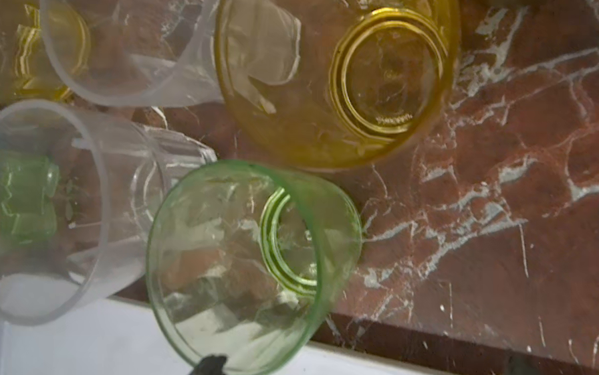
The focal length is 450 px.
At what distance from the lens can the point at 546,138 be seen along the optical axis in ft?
0.632

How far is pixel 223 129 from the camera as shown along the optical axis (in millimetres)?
267

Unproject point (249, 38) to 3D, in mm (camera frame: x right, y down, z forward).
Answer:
(-18, -52, 168)

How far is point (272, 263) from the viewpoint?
0.835 feet

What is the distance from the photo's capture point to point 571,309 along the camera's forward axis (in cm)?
19.3

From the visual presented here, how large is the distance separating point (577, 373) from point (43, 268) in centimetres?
24.2

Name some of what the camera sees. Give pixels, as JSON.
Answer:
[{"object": "short yellow glass", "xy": [337, 27]}, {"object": "short green glass", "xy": [248, 272]}, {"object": "clear faceted glass", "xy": [59, 209]}]

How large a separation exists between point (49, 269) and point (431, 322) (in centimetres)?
17.8

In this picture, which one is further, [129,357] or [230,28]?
[129,357]

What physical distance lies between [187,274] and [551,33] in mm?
189

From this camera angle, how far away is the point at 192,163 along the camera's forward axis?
0.810 feet

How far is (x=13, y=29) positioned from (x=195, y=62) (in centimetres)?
16.1

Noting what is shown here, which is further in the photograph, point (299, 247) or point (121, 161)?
point (299, 247)

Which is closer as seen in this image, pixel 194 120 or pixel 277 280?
pixel 277 280

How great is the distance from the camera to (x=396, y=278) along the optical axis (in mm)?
227

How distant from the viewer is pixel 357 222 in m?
0.232

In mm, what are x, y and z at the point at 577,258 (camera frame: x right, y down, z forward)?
(123, 29, 191)

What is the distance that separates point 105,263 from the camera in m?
0.194
